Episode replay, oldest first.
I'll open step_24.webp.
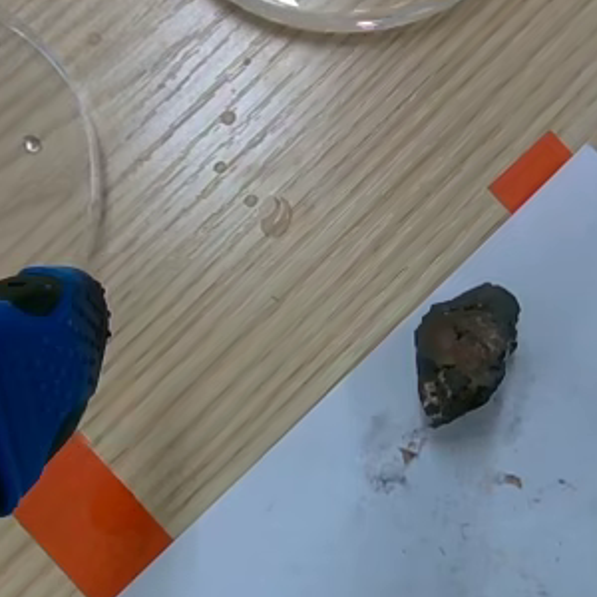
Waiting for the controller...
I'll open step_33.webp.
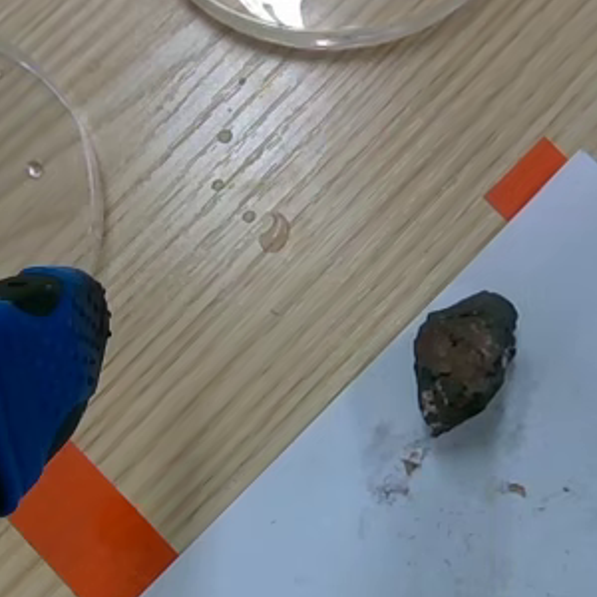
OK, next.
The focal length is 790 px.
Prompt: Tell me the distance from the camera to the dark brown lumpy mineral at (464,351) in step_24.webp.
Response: about 140 mm

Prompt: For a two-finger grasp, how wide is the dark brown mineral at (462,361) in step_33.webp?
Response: about 17 mm

